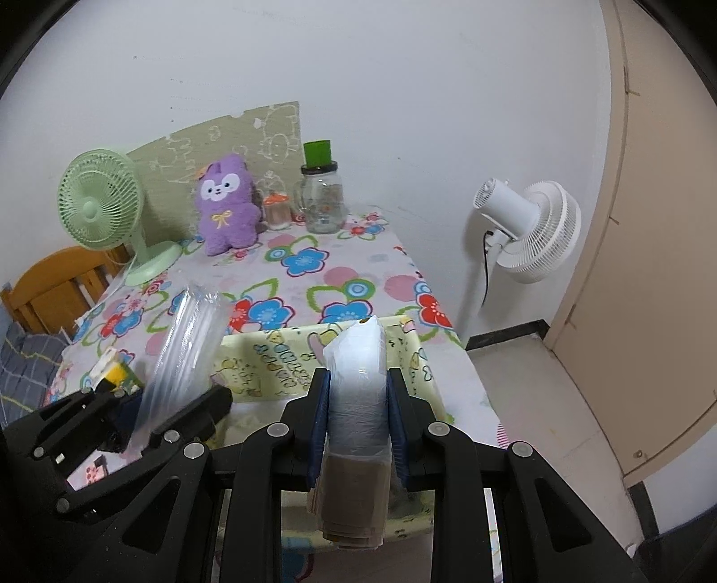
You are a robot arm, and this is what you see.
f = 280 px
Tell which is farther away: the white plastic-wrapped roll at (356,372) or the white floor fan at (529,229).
The white floor fan.

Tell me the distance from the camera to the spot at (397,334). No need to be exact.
About 0.21 meters.

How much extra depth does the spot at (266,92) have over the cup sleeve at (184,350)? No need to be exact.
About 0.33 meters.

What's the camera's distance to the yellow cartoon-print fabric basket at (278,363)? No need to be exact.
About 0.22 meters.

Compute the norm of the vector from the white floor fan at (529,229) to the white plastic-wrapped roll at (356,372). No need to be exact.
About 0.64 meters.

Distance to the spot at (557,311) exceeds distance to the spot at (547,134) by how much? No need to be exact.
About 0.52 meters.

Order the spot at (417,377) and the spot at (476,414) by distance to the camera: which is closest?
The spot at (417,377).

